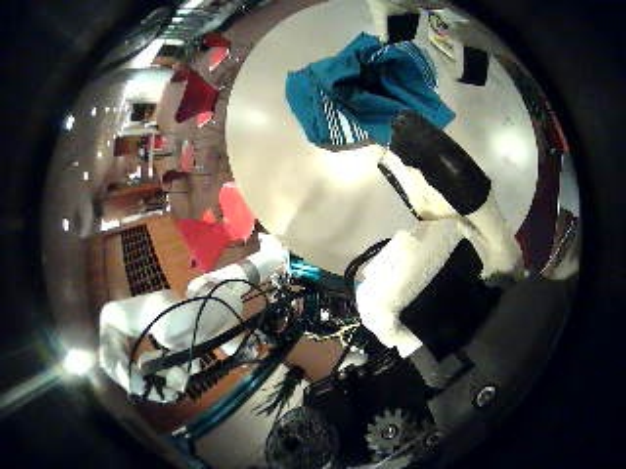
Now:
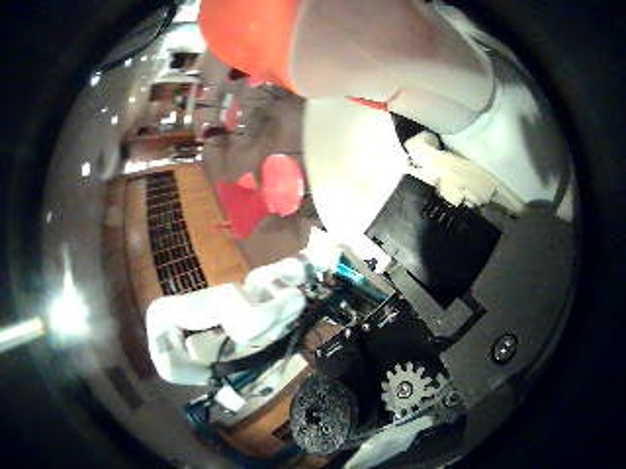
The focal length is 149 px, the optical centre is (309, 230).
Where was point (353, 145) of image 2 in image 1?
[261, 138]
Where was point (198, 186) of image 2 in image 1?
[170, 237]
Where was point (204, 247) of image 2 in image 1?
hidden
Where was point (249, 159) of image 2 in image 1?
[211, 199]
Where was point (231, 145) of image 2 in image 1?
[195, 190]
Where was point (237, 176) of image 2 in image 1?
[204, 218]
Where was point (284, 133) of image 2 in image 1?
hidden
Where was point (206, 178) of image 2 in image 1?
[176, 227]
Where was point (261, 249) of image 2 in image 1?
hidden
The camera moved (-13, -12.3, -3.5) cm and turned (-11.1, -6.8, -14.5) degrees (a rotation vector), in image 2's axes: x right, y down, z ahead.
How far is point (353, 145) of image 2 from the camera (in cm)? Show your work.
Same point in image 1: (261, 138)
Lens distortion: too large to triangulate
Estimated depth ≈ 35.0 cm
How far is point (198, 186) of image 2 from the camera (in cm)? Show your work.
Same point in image 1: (170, 237)
Lens distortion: too large to triangulate
Estimated depth ≈ 314.6 cm
